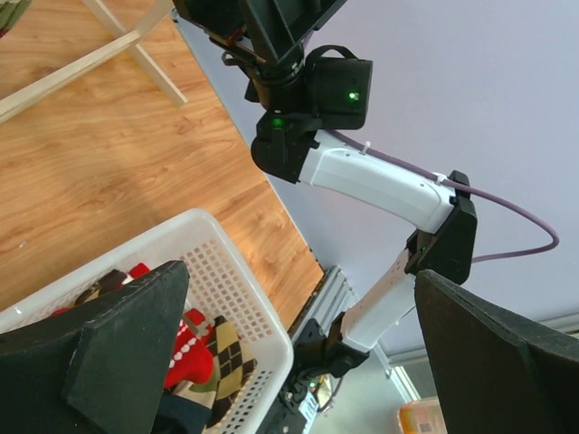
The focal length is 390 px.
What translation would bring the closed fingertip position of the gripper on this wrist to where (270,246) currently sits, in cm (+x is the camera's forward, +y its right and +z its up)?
(66.2, -4.2, -4.1)

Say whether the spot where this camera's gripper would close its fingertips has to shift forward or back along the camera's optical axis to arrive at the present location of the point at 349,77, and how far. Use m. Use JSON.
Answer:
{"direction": "forward", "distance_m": 0.239}

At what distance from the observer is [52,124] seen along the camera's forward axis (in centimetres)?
52.8

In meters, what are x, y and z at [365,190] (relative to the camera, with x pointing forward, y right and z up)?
(0.458, 0.090, 0.031)

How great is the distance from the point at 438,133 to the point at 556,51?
0.235 m

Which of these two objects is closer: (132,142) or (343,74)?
(343,74)

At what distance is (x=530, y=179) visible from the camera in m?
0.744

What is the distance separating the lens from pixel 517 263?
0.815 meters

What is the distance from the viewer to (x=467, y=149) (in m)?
0.773

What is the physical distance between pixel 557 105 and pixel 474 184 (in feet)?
0.659

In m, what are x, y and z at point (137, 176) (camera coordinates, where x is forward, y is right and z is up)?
(0.607, -0.233, 0.062)

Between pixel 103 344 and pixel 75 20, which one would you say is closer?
pixel 103 344

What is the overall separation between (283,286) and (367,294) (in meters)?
0.234

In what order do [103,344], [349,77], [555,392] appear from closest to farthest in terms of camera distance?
[555,392] < [103,344] < [349,77]

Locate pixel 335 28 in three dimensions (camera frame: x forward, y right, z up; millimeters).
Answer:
(790, 93, 383)

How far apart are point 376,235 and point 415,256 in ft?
1.443

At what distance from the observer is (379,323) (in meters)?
0.591

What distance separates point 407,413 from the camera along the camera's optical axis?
0.937 m

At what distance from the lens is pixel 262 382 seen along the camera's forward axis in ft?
1.721

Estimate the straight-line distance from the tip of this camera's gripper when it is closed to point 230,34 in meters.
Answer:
0.259

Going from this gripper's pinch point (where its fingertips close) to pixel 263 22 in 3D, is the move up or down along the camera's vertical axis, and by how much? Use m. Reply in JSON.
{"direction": "up", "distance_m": 0.164}

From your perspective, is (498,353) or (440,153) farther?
(440,153)

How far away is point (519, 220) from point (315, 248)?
474 millimetres

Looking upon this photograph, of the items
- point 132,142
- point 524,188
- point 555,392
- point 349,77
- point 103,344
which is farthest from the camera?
point 524,188

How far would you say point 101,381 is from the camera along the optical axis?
88mm

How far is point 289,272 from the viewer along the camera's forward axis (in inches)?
32.69

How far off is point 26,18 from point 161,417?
565 millimetres
